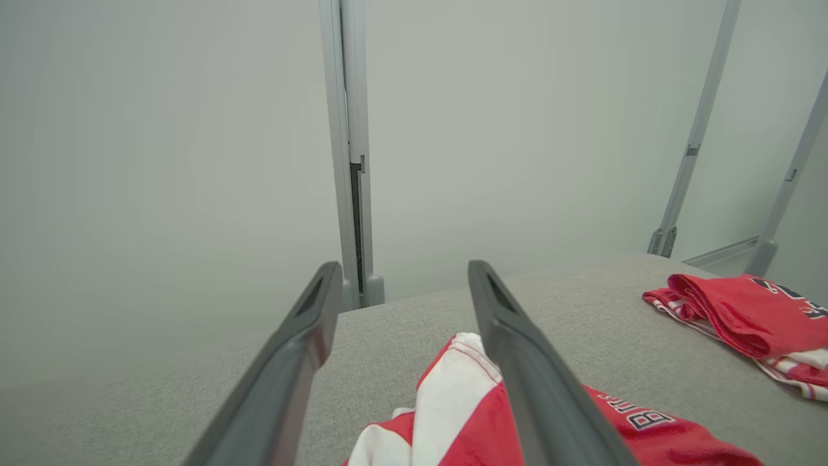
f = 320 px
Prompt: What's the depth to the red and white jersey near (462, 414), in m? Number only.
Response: 0.177

